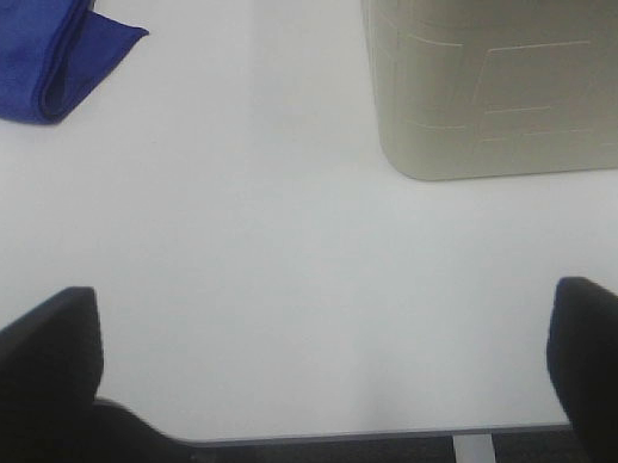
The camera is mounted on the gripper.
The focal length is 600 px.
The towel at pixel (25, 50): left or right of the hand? left
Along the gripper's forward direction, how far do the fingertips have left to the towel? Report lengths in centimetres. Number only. 34.4
